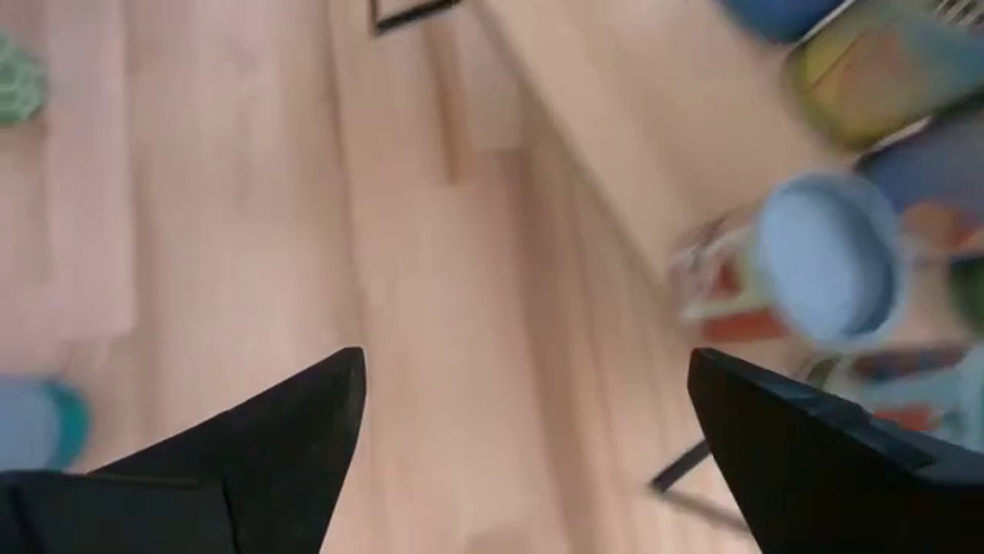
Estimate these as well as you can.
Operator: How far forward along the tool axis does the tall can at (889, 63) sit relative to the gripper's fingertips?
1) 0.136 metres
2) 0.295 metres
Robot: 1
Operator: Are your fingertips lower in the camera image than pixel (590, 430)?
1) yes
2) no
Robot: 2
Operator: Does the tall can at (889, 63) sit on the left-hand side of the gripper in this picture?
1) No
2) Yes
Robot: 1
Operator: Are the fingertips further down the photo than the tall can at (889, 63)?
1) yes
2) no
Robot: 1
